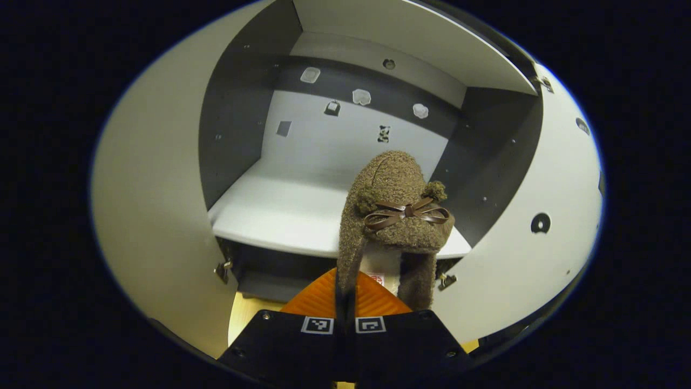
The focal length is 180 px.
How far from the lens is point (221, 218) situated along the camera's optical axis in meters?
0.196

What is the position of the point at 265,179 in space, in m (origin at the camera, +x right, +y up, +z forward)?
(-0.157, 0.039, 0.312)

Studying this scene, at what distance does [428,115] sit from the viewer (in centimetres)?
35.5

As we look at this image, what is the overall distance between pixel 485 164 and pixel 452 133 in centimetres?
16.2

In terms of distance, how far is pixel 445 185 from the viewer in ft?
1.275

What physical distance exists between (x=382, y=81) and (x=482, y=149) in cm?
28.1

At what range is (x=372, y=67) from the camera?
279mm

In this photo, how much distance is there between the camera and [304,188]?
0.318 meters

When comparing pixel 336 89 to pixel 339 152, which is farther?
pixel 339 152

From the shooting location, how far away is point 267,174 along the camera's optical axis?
331 mm

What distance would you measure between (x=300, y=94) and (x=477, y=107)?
42.8 cm

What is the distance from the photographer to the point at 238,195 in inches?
9.83

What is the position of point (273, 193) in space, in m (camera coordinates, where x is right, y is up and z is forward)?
(-0.124, 0.007, 0.280)

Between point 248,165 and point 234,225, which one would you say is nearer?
point 234,225

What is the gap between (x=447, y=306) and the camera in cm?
28.5

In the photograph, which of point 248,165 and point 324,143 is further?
point 324,143

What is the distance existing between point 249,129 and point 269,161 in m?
0.121
